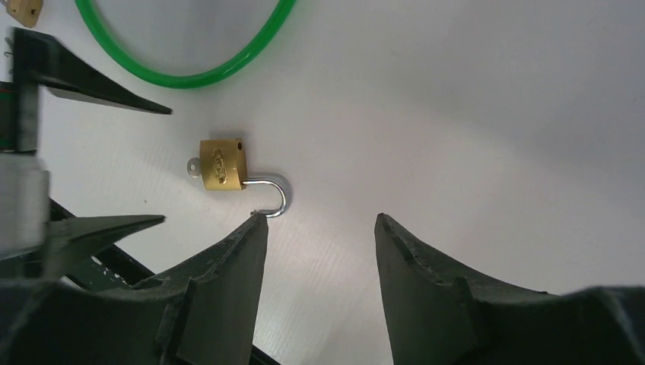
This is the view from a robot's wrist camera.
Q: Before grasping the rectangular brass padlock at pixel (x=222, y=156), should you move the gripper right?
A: no
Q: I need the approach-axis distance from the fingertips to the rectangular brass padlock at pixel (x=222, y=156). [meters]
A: 0.123 m
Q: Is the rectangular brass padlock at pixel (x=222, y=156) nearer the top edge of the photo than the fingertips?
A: yes
